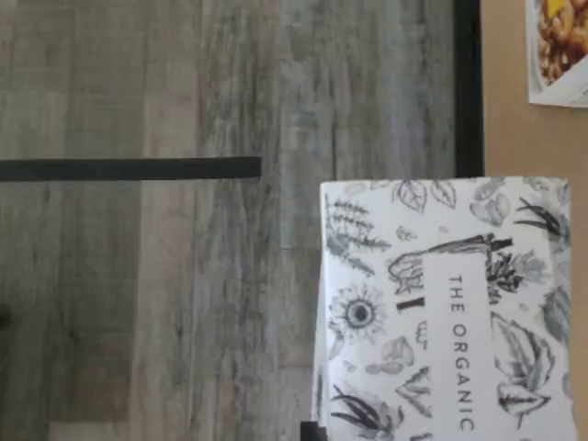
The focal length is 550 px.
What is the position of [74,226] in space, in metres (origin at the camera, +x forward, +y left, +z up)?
(0.468, 0.191, 0.004)

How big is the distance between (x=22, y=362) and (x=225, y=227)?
0.196 metres

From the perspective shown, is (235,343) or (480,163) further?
(235,343)

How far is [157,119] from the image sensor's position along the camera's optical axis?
0.482m

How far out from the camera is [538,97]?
399 millimetres

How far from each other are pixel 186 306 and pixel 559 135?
0.319 meters

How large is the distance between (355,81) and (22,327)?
1.143 feet

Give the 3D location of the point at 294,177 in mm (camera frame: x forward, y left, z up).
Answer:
(476, 6, 46)

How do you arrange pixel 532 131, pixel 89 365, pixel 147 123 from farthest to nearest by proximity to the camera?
pixel 147 123
pixel 89 365
pixel 532 131

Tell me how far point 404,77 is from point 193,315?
276 mm

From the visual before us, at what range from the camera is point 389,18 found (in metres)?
0.499

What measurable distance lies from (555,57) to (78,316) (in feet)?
1.332

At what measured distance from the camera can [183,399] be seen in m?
0.449

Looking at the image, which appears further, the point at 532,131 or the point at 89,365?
the point at 89,365

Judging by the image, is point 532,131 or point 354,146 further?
point 354,146

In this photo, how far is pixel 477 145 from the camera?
437mm

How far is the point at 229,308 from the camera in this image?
1.509 ft

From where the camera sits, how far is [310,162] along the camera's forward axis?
1.570 ft

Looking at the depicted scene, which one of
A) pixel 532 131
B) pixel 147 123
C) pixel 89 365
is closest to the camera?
pixel 532 131

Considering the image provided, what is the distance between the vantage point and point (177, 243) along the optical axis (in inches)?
18.39

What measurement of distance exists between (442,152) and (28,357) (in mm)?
385

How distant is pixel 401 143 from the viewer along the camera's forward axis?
1.585 feet

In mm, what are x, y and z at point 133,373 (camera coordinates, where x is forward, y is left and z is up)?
(452, 136, -116)
